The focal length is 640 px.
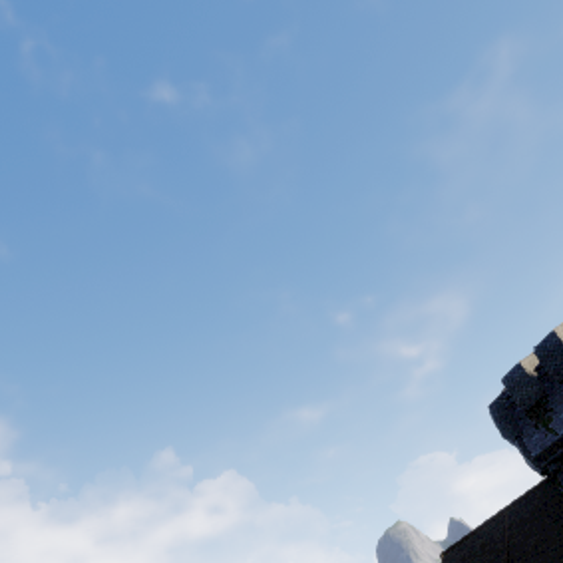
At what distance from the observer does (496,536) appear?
3316 cm

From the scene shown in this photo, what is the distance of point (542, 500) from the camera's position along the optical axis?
1227 inches

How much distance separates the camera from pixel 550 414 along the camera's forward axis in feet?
90.5

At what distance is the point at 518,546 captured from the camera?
31.0 meters
